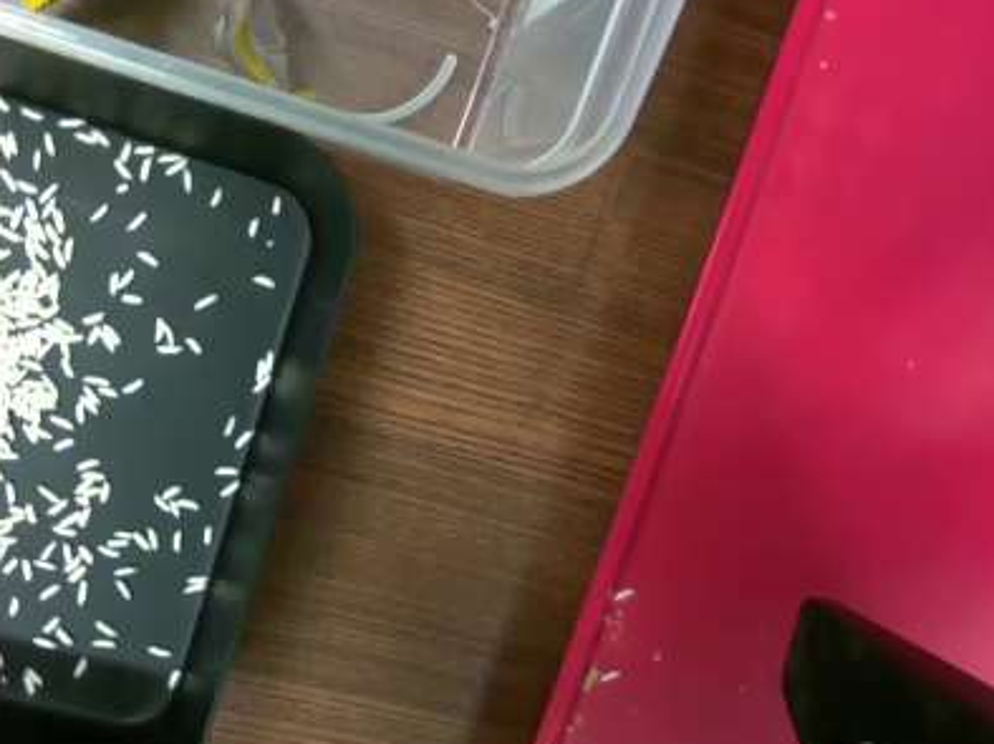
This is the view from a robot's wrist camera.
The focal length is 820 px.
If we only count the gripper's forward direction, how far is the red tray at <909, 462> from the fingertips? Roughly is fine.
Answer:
about 15 centimeters
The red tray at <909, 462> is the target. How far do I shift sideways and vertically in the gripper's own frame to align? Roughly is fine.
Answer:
right 17 centimeters, down 8 centimeters
